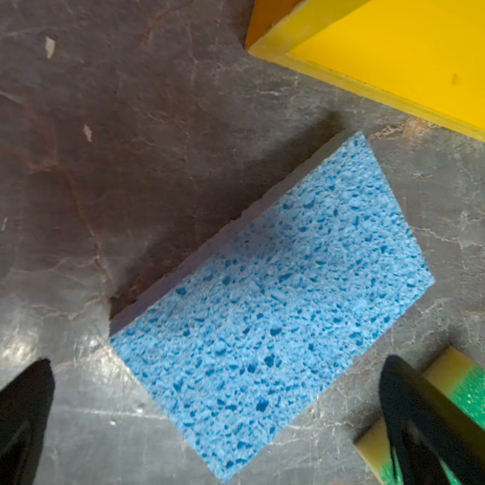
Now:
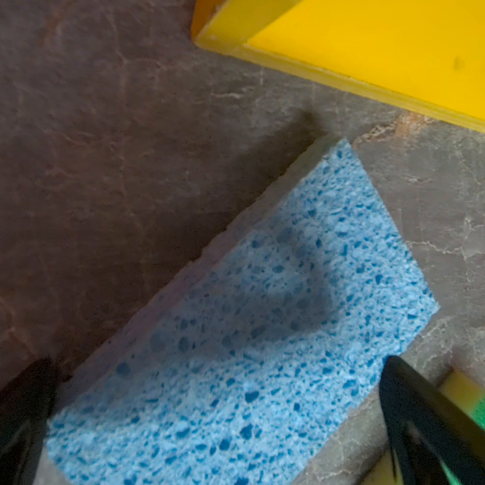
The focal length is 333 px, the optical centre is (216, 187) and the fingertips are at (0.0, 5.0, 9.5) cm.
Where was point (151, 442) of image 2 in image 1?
[196, 355]
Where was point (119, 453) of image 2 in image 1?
[172, 359]
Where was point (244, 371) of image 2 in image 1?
[271, 309]
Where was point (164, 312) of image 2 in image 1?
[213, 252]
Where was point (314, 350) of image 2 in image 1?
[327, 301]
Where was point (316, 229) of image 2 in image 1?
[334, 201]
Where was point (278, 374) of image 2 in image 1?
[297, 315]
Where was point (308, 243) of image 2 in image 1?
[327, 211]
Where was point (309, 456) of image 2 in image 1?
[318, 391]
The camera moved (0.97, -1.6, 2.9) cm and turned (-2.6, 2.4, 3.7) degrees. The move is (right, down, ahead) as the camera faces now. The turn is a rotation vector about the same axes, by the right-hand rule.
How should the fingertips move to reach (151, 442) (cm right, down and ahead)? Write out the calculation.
In image 1: (196, 355)
Lens distortion: small
With the camera's turn undone = (196, 355) rotated by (2.6, -2.4, -3.7) degrees = (193, 338)
Shift in y = 338 - 442 = -104 px
Pixels from centre = 338 - 187 = 151 px
Depth = (focal length × move down - pixels from centre × move ahead) / shift = (333 × (-1.6) - 151 × 2.9) / (-104) = (-532.8 - 437.9) / (-104) = -970.7 / (-104) = 9.3 cm
Right of the camera ≈ -1.8 cm
Down from the camera ≈ 6.7 cm
Offset = (right, down, depth) - fingertips = (-1.8, 6.7, 9.3) - (0.0, 5.0, 9.5) = (-1.8, 1.7, -0.2) cm
Between the fingers? maybe
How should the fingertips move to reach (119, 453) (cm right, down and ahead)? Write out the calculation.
In image 1: (172, 359)
Lens distortion: small
With the camera's turn undone = (172, 359) rotated by (2.6, -2.4, -3.7) degrees = (169, 344)
Shift in y = 344 - 453 = -109 px
Pixels from centre = 344 - 187 = 157 px
Depth = (focal length × move down - pixels from centre × move ahead) / shift = (333 × (-1.6) - 157 × 2.9) / (-109) = (-532.8 - 455.3) / (-109) = -988.1 / (-109) = 9.1 cm
Right of the camera ≈ -2.6 cm
Down from the camera ≈ 6.8 cm
Offset = (right, down, depth) - fingertips = (-2.6, 6.8, 9.1) - (0.0, 5.0, 9.5) = (-2.6, 1.8, -0.4) cm
Between the fingers? maybe
